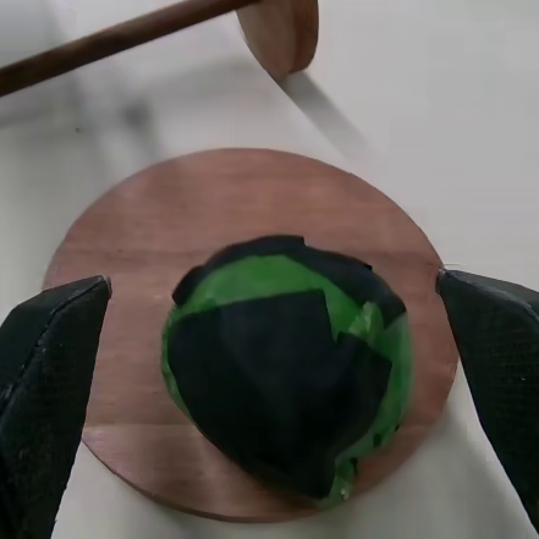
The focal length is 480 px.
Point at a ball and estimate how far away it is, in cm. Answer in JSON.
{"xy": [287, 362], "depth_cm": 9.4}
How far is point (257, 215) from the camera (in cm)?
18.6
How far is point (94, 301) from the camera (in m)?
0.093
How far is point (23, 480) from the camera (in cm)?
6.3
